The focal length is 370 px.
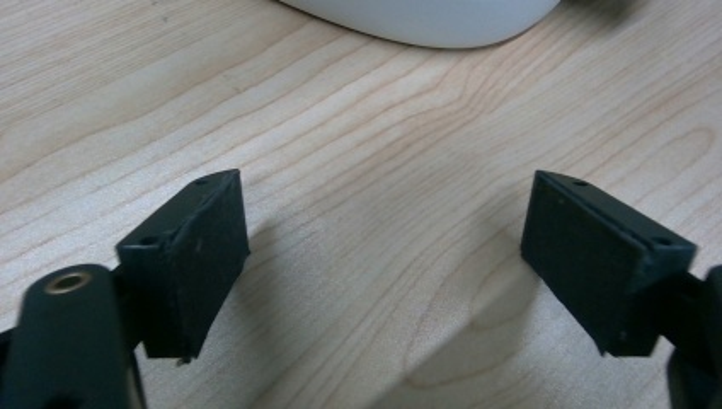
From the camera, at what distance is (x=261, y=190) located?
0.353 ft

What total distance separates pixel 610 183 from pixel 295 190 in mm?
94

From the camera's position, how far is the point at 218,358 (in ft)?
0.291

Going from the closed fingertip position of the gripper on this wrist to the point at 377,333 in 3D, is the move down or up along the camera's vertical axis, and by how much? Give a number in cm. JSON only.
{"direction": "down", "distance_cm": 3.0}

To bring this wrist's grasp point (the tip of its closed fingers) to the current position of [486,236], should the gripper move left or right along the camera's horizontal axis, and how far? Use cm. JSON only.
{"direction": "right", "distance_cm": 2.5}

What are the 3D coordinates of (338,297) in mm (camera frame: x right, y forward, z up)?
(-6, 95, -24)

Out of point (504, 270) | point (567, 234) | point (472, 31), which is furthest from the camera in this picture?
point (472, 31)

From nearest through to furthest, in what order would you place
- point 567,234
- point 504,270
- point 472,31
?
point 567,234 → point 504,270 → point 472,31

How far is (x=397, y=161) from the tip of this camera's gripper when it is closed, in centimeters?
1.5

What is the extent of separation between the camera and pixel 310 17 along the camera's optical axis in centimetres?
13.7

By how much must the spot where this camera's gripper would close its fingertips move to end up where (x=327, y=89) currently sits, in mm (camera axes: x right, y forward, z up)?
(-21, 12, 41)

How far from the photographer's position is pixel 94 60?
12.7cm

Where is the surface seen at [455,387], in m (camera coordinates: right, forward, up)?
(0.022, 0.087, -0.043)

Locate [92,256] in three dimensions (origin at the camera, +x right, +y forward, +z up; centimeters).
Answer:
(-7.2, 9.9, -1.4)

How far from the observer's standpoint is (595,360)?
0.090 metres

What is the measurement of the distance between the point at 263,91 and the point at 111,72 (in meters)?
0.053

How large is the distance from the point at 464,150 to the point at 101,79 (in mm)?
123

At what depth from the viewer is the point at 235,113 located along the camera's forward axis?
0.119 m

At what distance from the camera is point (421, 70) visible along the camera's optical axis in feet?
0.419

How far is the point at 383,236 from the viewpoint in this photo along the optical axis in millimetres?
103

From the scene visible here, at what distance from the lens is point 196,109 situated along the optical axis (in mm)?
119

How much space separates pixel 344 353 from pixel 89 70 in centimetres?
12.6

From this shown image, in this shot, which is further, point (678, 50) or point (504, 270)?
point (678, 50)

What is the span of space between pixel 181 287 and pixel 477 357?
0.069 meters

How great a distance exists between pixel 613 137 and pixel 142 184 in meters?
0.147

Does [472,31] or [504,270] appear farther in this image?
[472,31]
